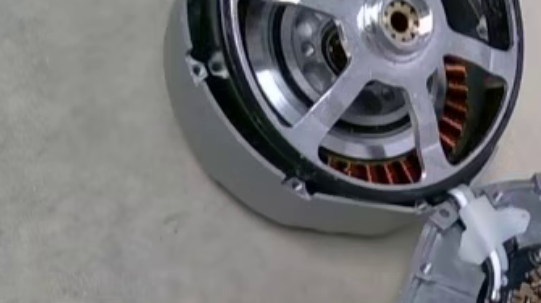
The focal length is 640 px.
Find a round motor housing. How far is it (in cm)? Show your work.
Position in the image: (346, 49)
Endpoints: (170, 21), (518, 71)
Span in the image = sqrt((518 - 170)**2 + (71 - 21)**2) = 352 px
Real span ~ 8.5 cm
Depth = focal length * real span / span in the image = 640 * 8.5 / 352 = 15.5 cm
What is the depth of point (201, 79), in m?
0.14
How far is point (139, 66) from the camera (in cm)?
16.1
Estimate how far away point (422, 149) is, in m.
0.15
